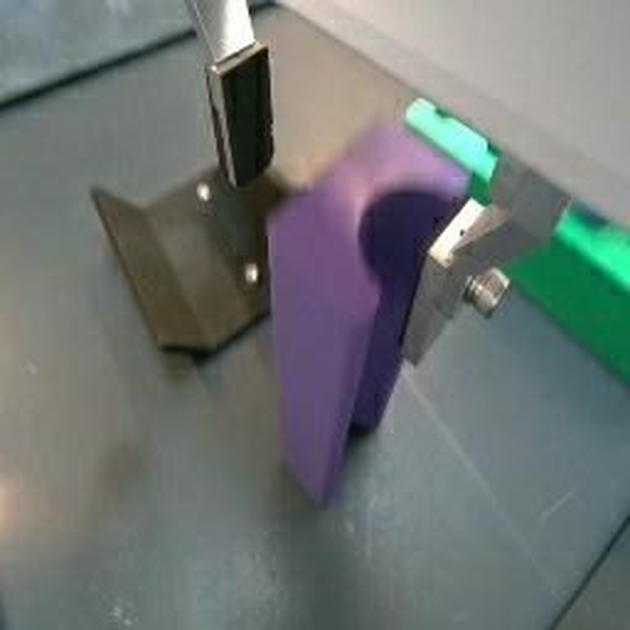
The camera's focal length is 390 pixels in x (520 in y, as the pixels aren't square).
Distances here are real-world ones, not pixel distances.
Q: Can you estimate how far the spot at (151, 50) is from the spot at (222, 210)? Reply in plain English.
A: It's about 21.2 cm.
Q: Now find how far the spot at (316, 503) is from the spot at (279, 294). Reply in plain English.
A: roughly 13.2 cm
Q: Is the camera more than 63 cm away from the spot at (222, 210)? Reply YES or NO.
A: NO
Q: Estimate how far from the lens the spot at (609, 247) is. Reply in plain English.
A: It's about 24.5 cm away.
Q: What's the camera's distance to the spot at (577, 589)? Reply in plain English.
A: 20.8 cm.
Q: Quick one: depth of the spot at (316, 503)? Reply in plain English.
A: The camera is 22.3 cm from the spot at (316, 503).
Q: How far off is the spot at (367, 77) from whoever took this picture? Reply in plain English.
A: Estimated at 40.3 cm.
